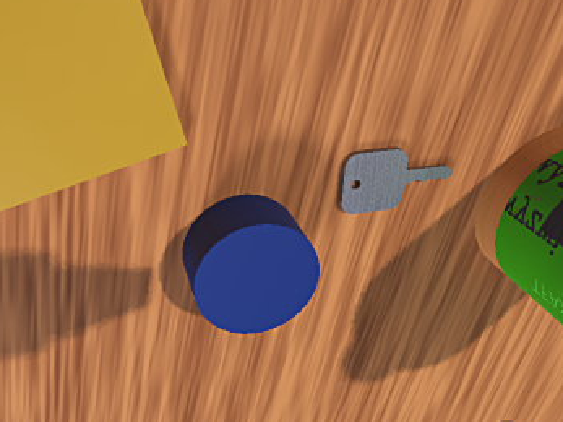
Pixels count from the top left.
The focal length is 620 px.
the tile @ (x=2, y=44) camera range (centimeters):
18.4
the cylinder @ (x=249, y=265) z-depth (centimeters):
22.5
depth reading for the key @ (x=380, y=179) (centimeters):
25.2
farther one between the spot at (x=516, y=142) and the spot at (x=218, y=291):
spot at (x=516, y=142)
